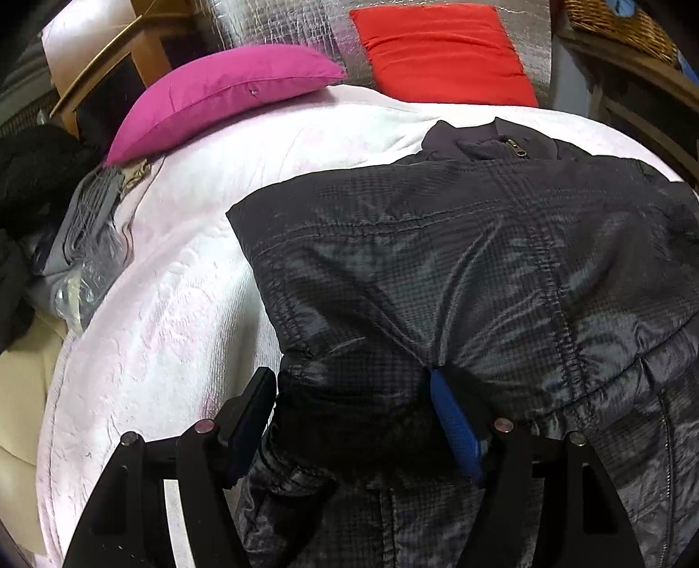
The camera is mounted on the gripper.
Point (191, 362) is at a depth of 17.4 centimetres.
The z-distance from the camera to point (447, 421) is 8.4 centimetres.
The depth of point (192, 100) exceeds that of point (396, 288) by 15.8 centimetres.
By my estimate, point (134, 273) is 31.5 centimetres from the camera.
